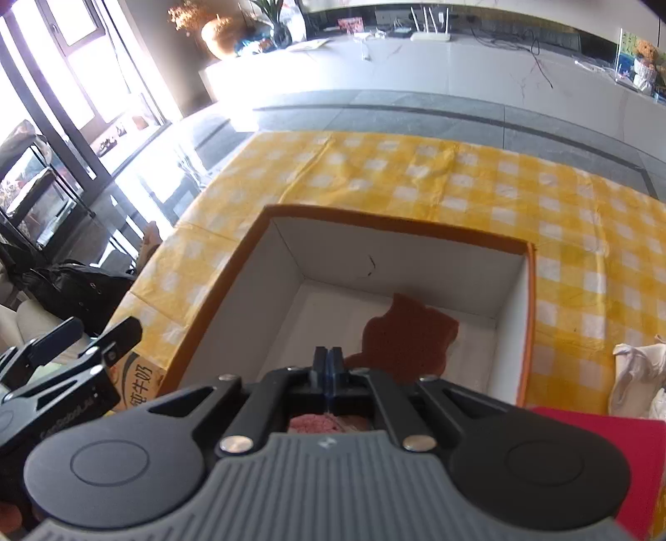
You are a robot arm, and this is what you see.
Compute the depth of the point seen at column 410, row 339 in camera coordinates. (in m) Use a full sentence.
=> Measured from the camera, the point seen at column 410, row 339 is 0.25 meters away.
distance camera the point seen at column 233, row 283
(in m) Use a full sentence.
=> The z-distance from the camera to the point seen at column 233, row 283 is 0.23 meters.
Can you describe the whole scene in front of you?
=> My dark gripper is in front of an open box with a flat brown item inside, set on a yellow and white checkered cloth. Beyond it is a shiny grey tiled floor and a long white unit with a vase, a router and other small things on it. Bright light comes in through the glass doors or windows on the left.
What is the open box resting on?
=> A checkered tablecloth
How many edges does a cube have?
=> Twelve edges
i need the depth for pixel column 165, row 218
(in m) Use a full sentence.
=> The range from the camera to pixel column 165, row 218 is 1.26 meters.
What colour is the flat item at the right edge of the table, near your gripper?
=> It is red.
